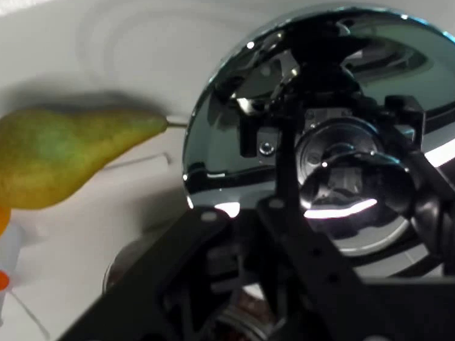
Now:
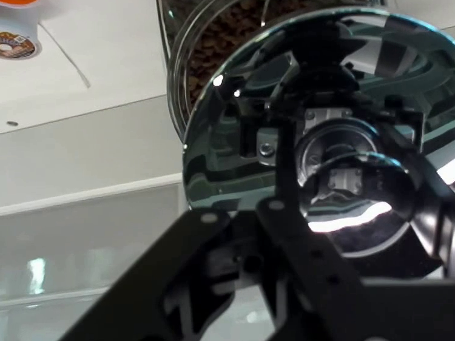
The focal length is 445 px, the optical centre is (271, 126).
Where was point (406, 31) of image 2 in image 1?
moved
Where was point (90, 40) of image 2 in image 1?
[54, 302]
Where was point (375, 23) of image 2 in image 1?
moved
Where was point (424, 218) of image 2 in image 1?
moved
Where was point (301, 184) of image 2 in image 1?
moved
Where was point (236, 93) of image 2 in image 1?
moved
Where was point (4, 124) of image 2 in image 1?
out of view
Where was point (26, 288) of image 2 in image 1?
out of view
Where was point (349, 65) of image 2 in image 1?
moved
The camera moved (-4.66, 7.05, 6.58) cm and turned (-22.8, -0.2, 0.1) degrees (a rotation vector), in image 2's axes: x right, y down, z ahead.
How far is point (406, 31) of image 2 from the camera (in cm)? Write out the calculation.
Same point in image 1: it moved, so can't triangulate
Depth by eye ≈ 16.4 cm
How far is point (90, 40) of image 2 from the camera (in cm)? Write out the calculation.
Same point in image 1: (54, 302)
Lens distortion: small
Without the rotation = (54, 302) rotated by (22.8, 0.2, -0.1) degrees = (71, 117)
Shift in y = 117 - 40 = 77 px
Pixels from centre = 117 - 126 = -9 px
Depth = (focal length × move down - pixels from centre × move ahead) / shift = (445 × 7.05 - (-9) × 6.58) / 77 = (3137.25 - (-59.22)) / 77 = 3196.47 / 77 = 41.5 cm
